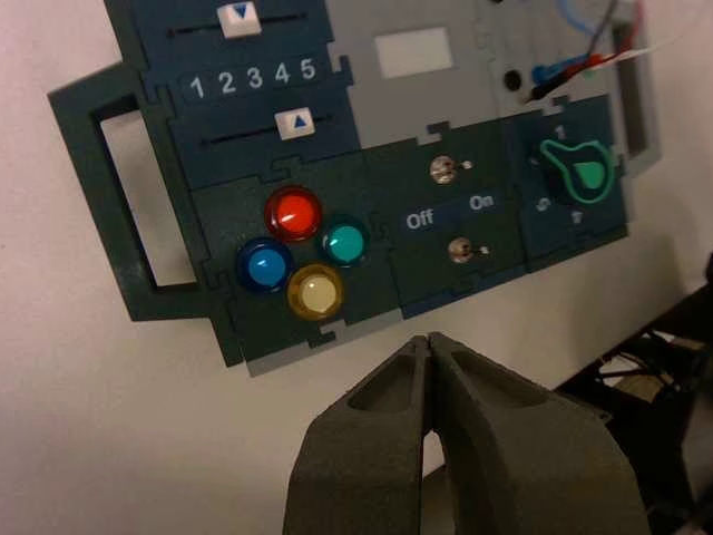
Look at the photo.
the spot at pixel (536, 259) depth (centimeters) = 33.5
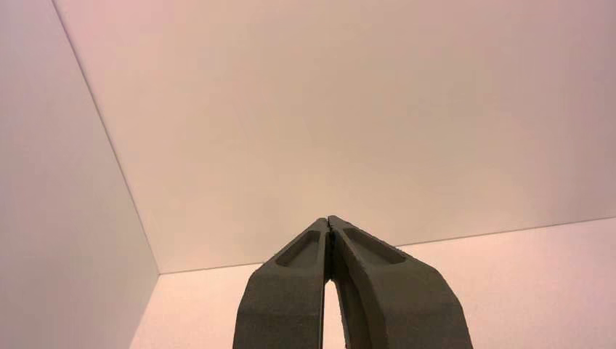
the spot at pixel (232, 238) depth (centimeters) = 61.0
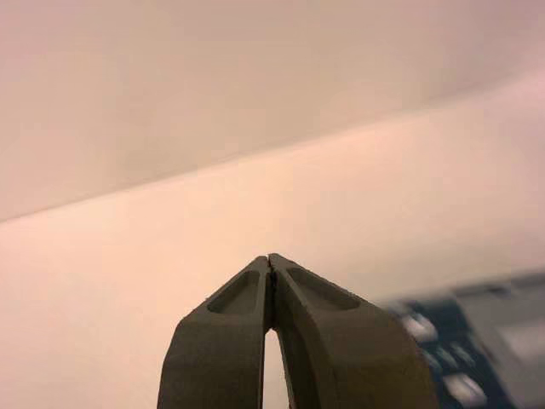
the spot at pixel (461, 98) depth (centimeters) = 62.3
